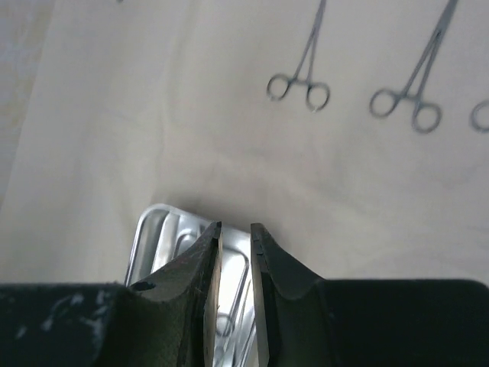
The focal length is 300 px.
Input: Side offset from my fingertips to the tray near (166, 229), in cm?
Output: Close to 9.1 centimeters left.
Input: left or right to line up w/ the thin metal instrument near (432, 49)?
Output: Hmm, right.
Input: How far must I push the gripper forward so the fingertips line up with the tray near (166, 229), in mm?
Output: Around 116 millimeters to go.
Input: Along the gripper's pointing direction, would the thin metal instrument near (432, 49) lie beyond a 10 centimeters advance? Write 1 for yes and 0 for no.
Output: 1
